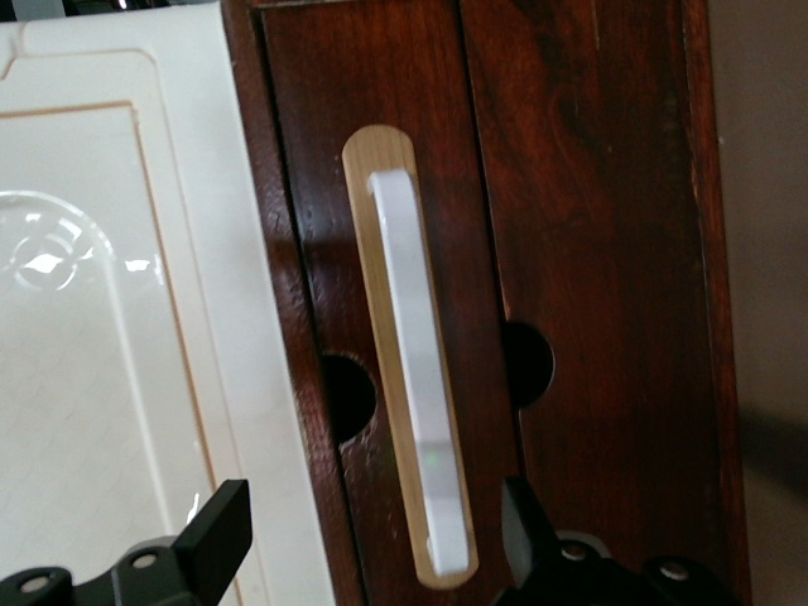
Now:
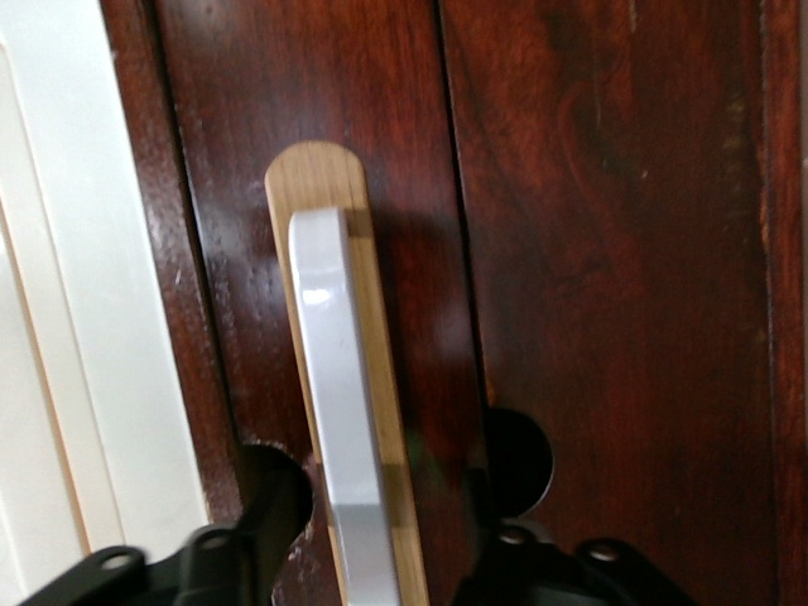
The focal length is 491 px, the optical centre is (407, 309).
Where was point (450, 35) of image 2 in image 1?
[472, 51]
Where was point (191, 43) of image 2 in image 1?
[289, 56]
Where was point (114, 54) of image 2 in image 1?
[233, 63]
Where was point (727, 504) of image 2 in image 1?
[680, 393]
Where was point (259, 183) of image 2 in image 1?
[337, 156]
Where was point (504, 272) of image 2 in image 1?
[513, 219]
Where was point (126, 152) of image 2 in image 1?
[240, 134]
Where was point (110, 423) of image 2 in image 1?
[222, 340]
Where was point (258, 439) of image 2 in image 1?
[334, 350]
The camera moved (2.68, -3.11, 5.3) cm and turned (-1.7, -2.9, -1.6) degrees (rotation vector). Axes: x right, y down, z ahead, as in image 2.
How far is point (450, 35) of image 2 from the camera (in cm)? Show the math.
In image 1: (472, 51)
Lens distortion: small
With the camera's turn undone = (472, 51) rotated by (1.7, 2.9, 1.6) degrees = (506, 32)
Shift in x = 506 - 450 = 56 px
Pixels from centre = 506 - 407 = 99 px
Depth = (focal length * move right - pixels from centre * move ahead) / shift = (491 * 2.68 - 99 * 5.3) / 56 = (1315.88 - 524.7) / 56 = 791.18 / 56 = 14.1 cm
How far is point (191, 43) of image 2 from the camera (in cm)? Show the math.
In image 1: (289, 56)
Lens distortion: small
With the camera's turn undone = (289, 56) rotated by (1.7, 2.9, 1.6) degrees = (321, 37)
Shift in x = 321 - 191 = 130 px
Pixels from centre = 321 - 407 = -86 px
Depth = (focal length * move right - pixels from centre * move ahead) / shift = (491 * 2.68 - (-86) * 5.3) / 130 = (1315.88 - (-455.8)) / 130 = 1771.68 / 130 = 13.6 cm
